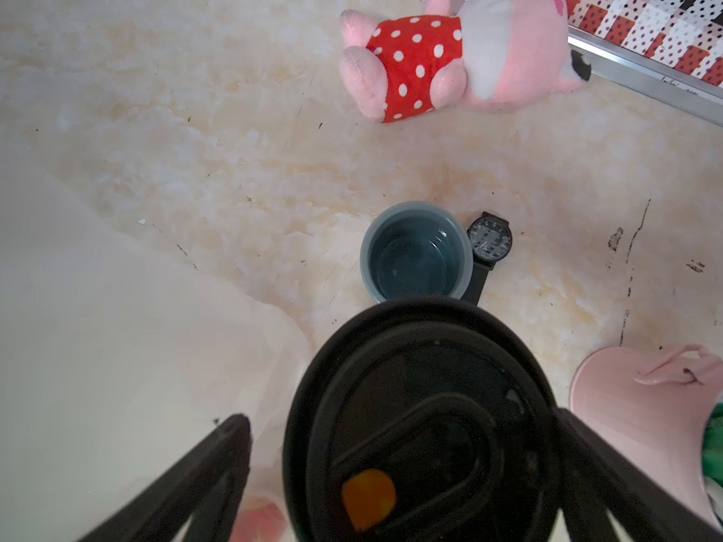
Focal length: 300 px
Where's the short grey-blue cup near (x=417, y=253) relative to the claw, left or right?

Right, I think.

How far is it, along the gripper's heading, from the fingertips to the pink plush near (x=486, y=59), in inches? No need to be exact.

Approx. 8 inches.

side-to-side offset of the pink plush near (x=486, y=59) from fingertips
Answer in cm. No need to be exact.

Probably 7 centimetres to the right.

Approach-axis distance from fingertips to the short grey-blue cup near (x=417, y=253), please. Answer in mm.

About 179 millimetres.

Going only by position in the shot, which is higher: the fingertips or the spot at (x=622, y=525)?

In the shot, the fingertips appear higher than the spot at (x=622, y=525).

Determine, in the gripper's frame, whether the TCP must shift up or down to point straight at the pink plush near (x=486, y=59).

It's up in the gripper's frame.

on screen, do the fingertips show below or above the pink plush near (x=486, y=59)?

In the photo, the fingertips are below the pink plush near (x=486, y=59).

